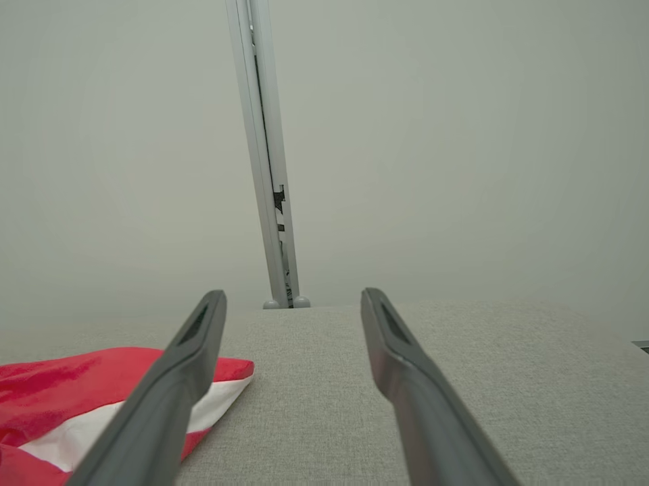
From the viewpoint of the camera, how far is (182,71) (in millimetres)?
624

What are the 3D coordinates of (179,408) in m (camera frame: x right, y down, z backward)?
(-0.031, 0.036, -0.066)

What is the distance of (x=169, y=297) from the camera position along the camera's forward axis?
0.75m

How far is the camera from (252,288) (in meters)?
0.76

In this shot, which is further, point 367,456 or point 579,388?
point 579,388

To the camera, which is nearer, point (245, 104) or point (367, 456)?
point (367, 456)

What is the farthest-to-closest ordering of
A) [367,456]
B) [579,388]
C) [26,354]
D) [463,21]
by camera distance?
1. [463,21]
2. [26,354]
3. [579,388]
4. [367,456]

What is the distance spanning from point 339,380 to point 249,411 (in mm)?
89

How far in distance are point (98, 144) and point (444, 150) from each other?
697 millimetres

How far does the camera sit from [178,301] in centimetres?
75.8

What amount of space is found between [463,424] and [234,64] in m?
0.70

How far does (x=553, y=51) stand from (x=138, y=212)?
85.3cm

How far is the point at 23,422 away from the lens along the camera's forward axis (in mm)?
211

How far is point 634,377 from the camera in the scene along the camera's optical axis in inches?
11.94

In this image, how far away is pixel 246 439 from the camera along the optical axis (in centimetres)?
24.4

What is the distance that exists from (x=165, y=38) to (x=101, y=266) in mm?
503

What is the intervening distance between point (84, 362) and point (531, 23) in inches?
32.59

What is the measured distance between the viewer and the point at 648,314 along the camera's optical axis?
80.0cm

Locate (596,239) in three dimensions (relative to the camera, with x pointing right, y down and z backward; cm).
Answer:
(56.7, -0.6, -74.4)

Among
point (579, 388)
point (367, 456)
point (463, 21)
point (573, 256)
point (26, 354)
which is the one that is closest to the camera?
point (367, 456)

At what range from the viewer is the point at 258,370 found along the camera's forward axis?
0.32 m

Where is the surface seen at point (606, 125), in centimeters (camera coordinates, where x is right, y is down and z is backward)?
(52.6, -21.8, -67.6)

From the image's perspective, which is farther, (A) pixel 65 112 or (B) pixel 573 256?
(B) pixel 573 256
